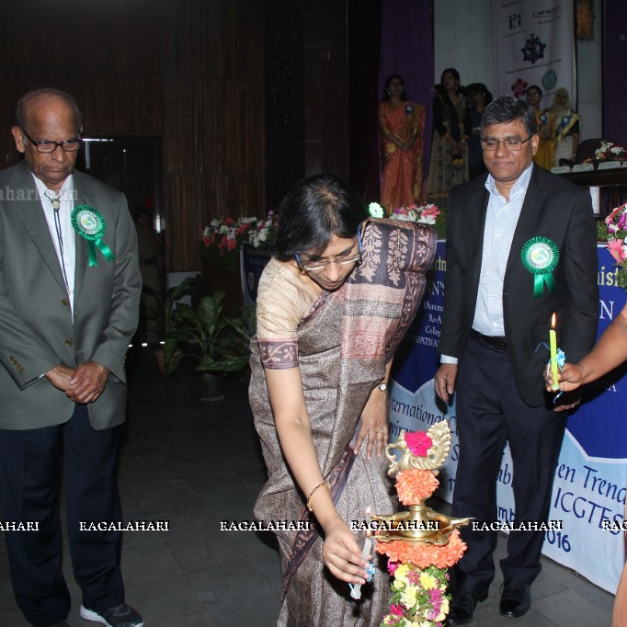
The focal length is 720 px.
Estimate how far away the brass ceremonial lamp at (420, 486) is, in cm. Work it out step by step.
Edges: (441, 420), (441, 544)
Actual span: about 22.4 cm
Apparent span = 544 - 420 = 124 px
Depth = focal length * actual span / apparent span = 720 * 22.4 / 124 = 130.1 cm
